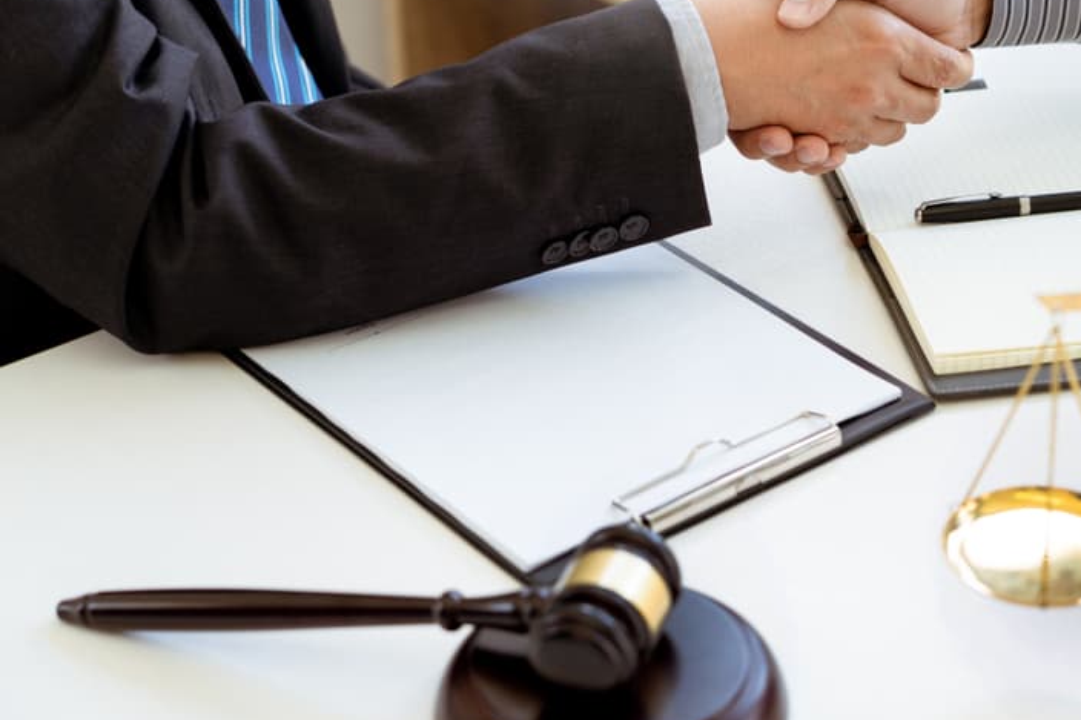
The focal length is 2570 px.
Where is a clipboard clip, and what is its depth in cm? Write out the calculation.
Position in the image: (727, 473)
Edges: (619, 516), (840, 427)
Size in the image = sqrt((840 - 619)^2 + (516 - 427)^2) = 238 px
True size: about 10.7 cm
Depth = focal length * true size / size in the image = 2570 * 10.7 / 238 = 115.5 cm
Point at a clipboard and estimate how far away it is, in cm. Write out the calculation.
Position in the image: (642, 495)
Edges: (224, 353), (931, 409)
Size in the image = sqrt((931 - 224)^2 + (409 - 353)^2) = 709 px
True size: about 32.4 cm
Depth = focal length * true size / size in the image = 2570 * 32.4 / 709 = 117.4 cm
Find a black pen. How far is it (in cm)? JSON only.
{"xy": [1031, 204], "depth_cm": 134.9}
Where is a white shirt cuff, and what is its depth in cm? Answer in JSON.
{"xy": [696, 66], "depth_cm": 132.0}
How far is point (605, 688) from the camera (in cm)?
100.9
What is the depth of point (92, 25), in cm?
124.9
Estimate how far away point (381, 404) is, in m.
1.212
